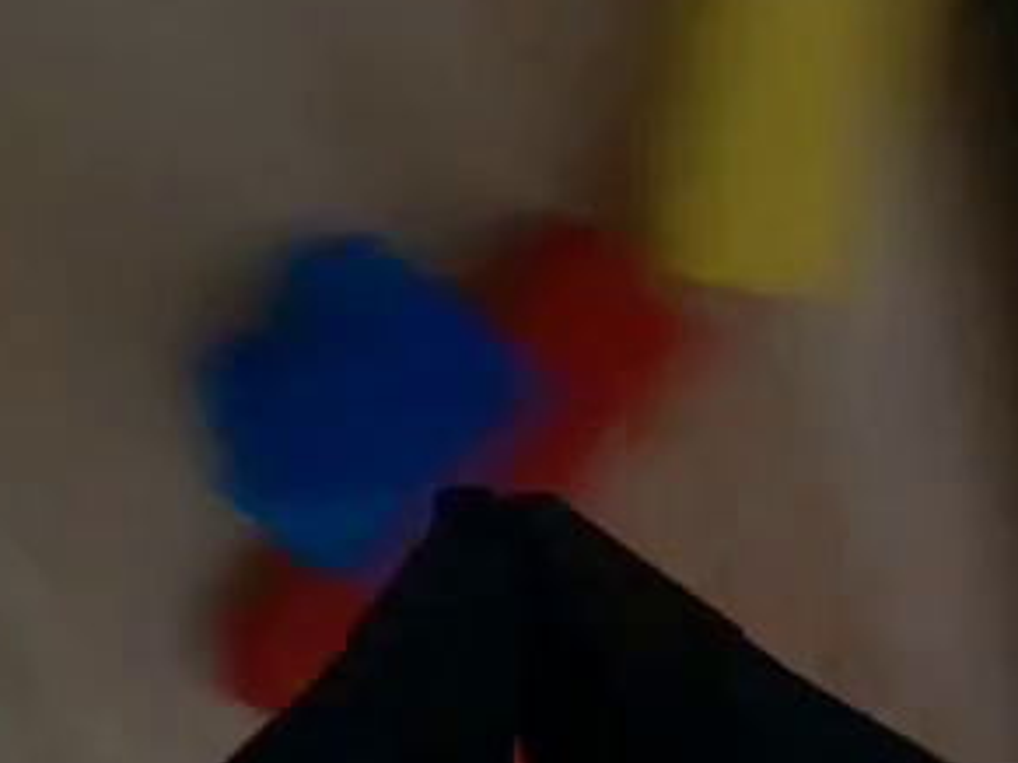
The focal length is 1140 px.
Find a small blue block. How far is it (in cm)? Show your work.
Location: (369, 386)
Edges: (245, 510), (446, 286)
Size in the image = √((446 - 245)² + (510 - 286)²) = 301 px
Physical size ≈ 3.7 cm
Depth = focal length · physical size / size in the image = 1140 · 3.7 / 301 = 14.0 cm
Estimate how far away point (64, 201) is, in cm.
13.8
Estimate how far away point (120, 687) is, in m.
0.157
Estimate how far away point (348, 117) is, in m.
0.144
